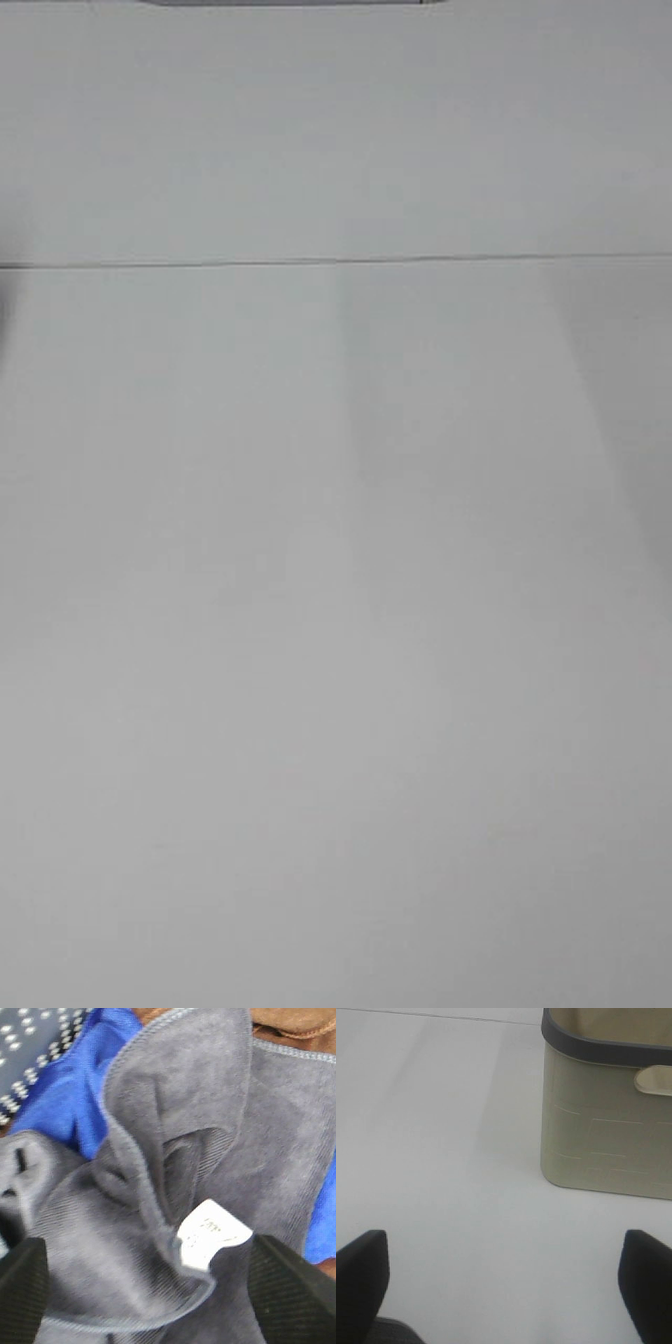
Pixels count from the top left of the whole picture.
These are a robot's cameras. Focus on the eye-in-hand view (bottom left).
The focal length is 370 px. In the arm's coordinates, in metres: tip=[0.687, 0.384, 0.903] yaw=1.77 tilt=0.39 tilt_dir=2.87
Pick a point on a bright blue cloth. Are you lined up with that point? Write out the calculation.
Bright blue cloth: pixel (67, 1092)
Going straight down, the gripper lands at: (123, 1230)
Error right in the picture ≈ -0.027 m
Error up in the picture ≈ 0.073 m
Picture right, in the arm's axes = (cos(yaw), sin(yaw)) = (cos(1.77), sin(1.77)) = (-0.198, 0.980)
Picture up, in the arm's axes = (-sin(yaw), cos(yaw)) = (-0.980, -0.198)
Move = error right * picture right + error up * picture up = -0.027 * (-0.198, 0.980) + 0.073 * (-0.980, -0.198) = (-0.066, -0.041) m
Target = tip + move = (0.687, 0.384) + (-0.066, -0.041) = (0.621, 0.343) m
Length of the move = sqrt((-0.066)^2 + (-0.041)^2) = 0.078 m
Lined up (within 0.02 m)? 0.078 >= 0.02, so no
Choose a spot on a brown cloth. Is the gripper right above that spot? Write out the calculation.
Brown cloth: pixel (300, 1016)
Going straight down, the gripper lands at: (123, 1230)
Error right in the picture ≈ 0.115 m
Error up in the picture ≈ 0.124 m
Picture right, in the arm's axes = (cos(yaw), sin(yaw)) = (cos(1.77), sin(1.77)) = (-0.198, 0.980)
Picture up, in the arm's axes = (-sin(yaw), cos(yaw)) = (-0.980, -0.198)
Move = error right * picture right + error up * picture up = 0.115 * (-0.198, 0.980) + 0.124 * (-0.980, -0.198) = (-0.144, 0.088) m
Target = tip + move = (0.687, 0.384) + (-0.144, 0.088) = (0.543, 0.472) m
Length of the move = sqrt((-0.144)^2 + 0.088^2) = 0.169 m
Lined up (within 0.02 m)? 0.169 >= 0.02, so no
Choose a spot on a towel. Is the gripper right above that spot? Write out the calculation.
Towel: pixel (247, 1138)
Going straight down, the gripper lands at: (123, 1230)
Error right in the picture ≈ 0.078 m
Error up in the picture ≈ 0.048 m
Picture right, in the arm's axes = (cos(yaw), sin(yaw)) = (cos(1.77), sin(1.77)) = (-0.198, 0.980)
Picture up, in the arm's axes = (-sin(yaw), cos(yaw)) = (-0.980, -0.198)
Move = error right * picture right + error up * picture up = 0.078 * (-0.198, 0.980) + 0.048 * (-0.980, -0.198) = (-0.062, 0.067) m
Target = tip + move = (0.687, 0.384) + (-0.062, 0.067) = (0.625, 0.451) m
Length of the move = sqrt((-0.062)^2 + 0.067^2) = 0.091 m
Lined up (within 0.02 m)? 0.091 >= 0.02, so no
